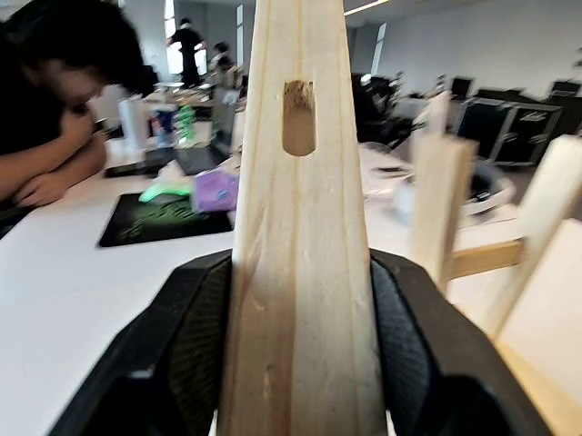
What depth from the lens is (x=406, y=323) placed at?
58 mm

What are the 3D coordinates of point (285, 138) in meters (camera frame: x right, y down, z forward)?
(-0.004, -0.036, 0.100)

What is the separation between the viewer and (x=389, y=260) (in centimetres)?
7.7

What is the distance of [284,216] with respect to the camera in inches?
3.35

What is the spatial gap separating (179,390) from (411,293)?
0.172 ft

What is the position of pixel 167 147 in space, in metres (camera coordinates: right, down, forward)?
(-0.510, -0.359, 1.090)

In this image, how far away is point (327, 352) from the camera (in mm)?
70

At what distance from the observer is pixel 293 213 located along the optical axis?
0.280ft

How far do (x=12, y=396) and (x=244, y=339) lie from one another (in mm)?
331

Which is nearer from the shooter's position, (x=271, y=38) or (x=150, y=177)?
(x=271, y=38)

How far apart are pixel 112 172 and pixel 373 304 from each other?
94.6 centimetres

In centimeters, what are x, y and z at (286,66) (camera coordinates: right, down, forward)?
(-0.4, -6.7, 10.8)

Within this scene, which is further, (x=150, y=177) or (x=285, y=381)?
(x=150, y=177)

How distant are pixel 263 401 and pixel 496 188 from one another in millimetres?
758

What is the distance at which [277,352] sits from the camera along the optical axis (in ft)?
0.231

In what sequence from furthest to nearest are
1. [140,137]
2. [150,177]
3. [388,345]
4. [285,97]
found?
[140,137]
[150,177]
[285,97]
[388,345]

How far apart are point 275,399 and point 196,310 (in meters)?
0.029

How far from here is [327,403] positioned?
0.066m

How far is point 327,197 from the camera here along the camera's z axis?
8.8 cm

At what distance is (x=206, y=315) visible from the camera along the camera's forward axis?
0.066 metres

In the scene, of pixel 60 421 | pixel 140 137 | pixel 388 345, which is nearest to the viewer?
pixel 60 421

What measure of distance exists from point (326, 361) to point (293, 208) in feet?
0.146
